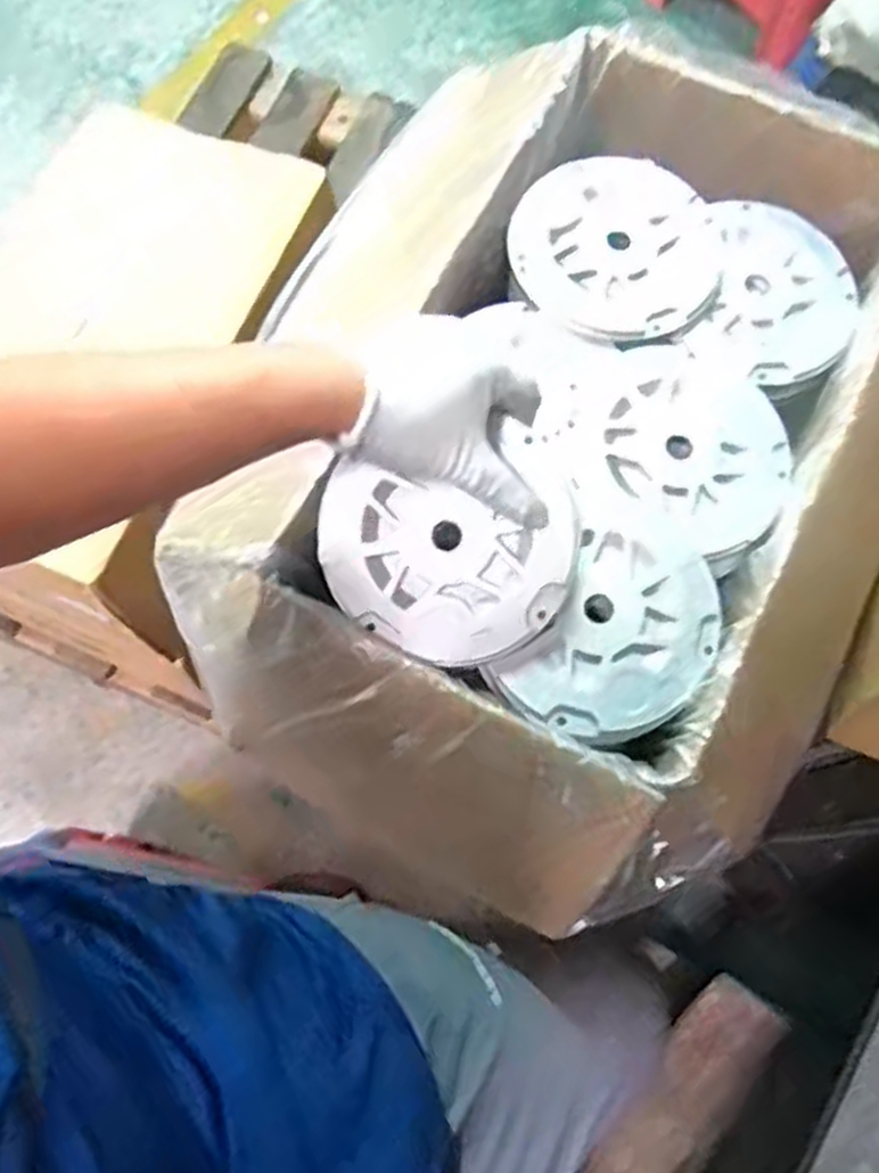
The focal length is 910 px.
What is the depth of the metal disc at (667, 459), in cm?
55.4
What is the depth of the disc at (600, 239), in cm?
59.6
